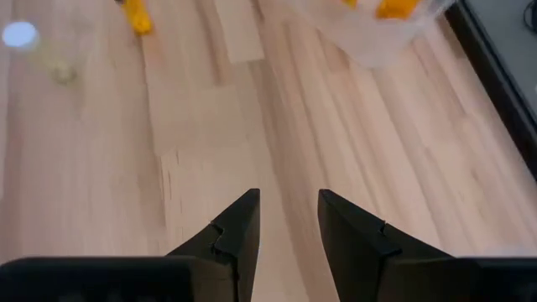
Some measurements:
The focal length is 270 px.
For alignment with the white cap, the direction of travel is left.
The gripper's remaining advance to be level with the white cap is 16 centimeters.
To be aimed dead at the white cap, I should move in my camera view up.
